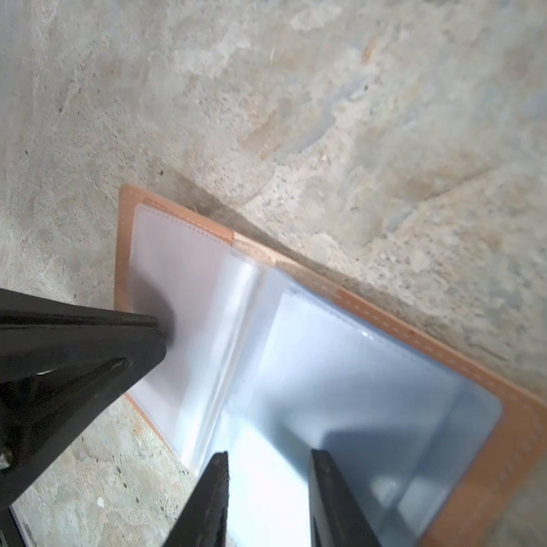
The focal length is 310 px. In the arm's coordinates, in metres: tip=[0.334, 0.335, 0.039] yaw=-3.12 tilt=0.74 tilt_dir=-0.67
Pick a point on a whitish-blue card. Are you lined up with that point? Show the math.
Whitish-blue card: at (367, 393)
Going straight down, the gripper lands at: (291, 448)
Gap right in the picture ≈ 0.027 m
Gap up in the picture ≈ 0.023 m
Picture right, in the arm's axes = (cos(yaw), sin(yaw)) = (cos(-3.12), sin(-3.12)) = (-1.000, -0.022)
Picture up, in the arm's axes = (-sin(yaw), cos(yaw)) = (0.022, -1.000)
Move = gap right × picture right + gap up × picture up = 0.027 × (-1.000, -0.022) + 0.023 × (0.022, -1.000) = (-0.026, -0.024) m
New position = tip + move = (0.334, 0.335) + (-0.026, -0.024) = (0.308, 0.311) m
Distance to move = √((-0.026)² + (-0.024)²) = 0.035 m
Lined up (within 0.02 m)? 0.035 ≥ 0.02, so no
